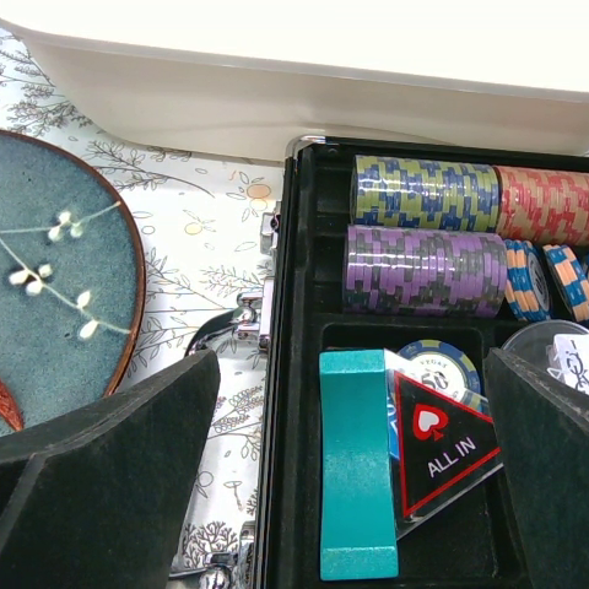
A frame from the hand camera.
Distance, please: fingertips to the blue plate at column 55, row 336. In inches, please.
The gap is 5.1 inches.

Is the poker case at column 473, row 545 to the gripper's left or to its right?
Right.

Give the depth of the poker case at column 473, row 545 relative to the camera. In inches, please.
It's 7.0 inches away.

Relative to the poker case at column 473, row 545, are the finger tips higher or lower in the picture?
In the picture, the finger tips appear higher than the poker case at column 473, row 545.

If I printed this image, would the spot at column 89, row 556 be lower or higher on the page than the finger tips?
In the image, the spot at column 89, row 556 appears lower than the finger tips.

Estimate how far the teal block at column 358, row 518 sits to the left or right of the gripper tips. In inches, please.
Maybe 0.1 inches right.

